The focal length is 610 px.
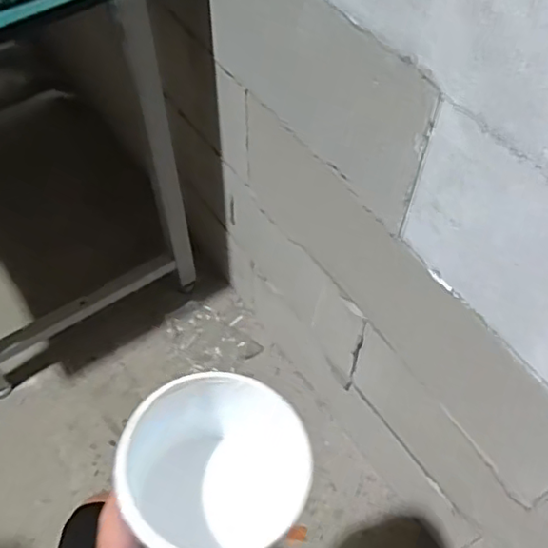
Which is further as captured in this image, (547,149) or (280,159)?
(280,159)

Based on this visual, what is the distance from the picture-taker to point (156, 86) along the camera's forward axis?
34.67 inches

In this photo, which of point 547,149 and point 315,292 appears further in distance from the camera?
point 315,292

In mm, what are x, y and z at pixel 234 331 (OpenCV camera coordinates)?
(-76, 113, 1178)

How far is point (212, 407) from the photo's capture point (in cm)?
47.3

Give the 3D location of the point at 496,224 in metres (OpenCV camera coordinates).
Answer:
(0.192, -0.042, 0.533)

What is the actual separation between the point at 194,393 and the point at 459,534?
0.76 meters

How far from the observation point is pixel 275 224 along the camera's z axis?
3.099ft

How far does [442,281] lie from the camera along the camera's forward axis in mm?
638

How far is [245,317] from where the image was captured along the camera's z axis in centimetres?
122.5

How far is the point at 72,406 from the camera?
1.08 m

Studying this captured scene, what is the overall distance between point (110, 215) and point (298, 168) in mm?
783

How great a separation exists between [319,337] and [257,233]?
201 millimetres

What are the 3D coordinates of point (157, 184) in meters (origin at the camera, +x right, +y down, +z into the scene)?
(-0.195, -0.149, 1.034)

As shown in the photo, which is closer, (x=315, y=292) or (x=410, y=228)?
(x=410, y=228)

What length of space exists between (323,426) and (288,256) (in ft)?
1.21

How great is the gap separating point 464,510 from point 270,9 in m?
0.71

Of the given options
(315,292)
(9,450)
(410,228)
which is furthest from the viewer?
(9,450)

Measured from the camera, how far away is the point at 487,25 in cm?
44.8

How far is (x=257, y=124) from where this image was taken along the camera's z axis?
838mm

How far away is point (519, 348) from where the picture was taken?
59.2cm

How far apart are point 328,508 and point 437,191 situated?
701 mm

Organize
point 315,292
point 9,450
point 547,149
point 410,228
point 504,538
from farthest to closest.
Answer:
point 9,450 → point 315,292 → point 504,538 → point 410,228 → point 547,149
